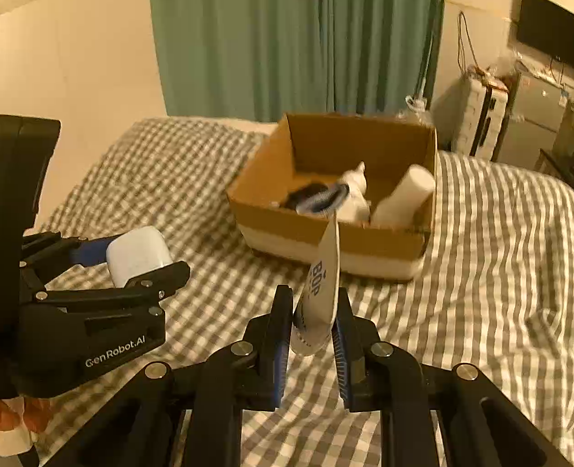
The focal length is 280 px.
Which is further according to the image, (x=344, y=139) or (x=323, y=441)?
(x=344, y=139)

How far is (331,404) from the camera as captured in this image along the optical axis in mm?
218

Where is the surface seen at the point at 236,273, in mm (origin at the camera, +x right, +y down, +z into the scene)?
(-65, 50, 354)

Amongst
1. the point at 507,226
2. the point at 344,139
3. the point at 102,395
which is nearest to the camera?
the point at 102,395

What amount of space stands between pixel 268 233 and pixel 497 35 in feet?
7.186

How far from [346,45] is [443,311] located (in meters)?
2.266

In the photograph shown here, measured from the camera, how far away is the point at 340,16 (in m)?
1.688

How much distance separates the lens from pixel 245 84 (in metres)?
1.303

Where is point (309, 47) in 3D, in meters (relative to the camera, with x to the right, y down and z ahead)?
(0.147, -1.399, 1.801)

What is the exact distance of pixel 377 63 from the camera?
185.0cm

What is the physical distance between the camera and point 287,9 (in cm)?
130.6

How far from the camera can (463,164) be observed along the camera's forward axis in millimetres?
411

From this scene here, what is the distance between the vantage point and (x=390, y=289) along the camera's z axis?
1.044 ft

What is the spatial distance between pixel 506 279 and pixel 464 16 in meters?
2.089

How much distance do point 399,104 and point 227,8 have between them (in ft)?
5.175

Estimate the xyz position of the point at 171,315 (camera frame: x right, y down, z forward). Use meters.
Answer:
(-0.135, 0.096, 0.301)

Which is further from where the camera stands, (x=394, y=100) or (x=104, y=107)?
(x=394, y=100)

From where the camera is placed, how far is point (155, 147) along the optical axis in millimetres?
503

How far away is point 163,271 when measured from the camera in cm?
16.1

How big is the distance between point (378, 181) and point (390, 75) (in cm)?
193.7

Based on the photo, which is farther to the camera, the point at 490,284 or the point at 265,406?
the point at 490,284

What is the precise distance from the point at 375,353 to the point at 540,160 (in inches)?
68.56

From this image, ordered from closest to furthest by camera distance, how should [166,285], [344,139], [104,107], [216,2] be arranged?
1. [166,285]
2. [344,139]
3. [104,107]
4. [216,2]
